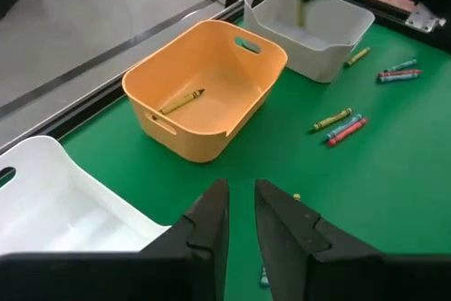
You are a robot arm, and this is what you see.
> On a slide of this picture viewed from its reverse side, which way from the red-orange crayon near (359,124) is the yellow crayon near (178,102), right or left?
right
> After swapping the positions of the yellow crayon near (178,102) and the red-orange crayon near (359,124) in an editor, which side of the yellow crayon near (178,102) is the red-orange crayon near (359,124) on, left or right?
left
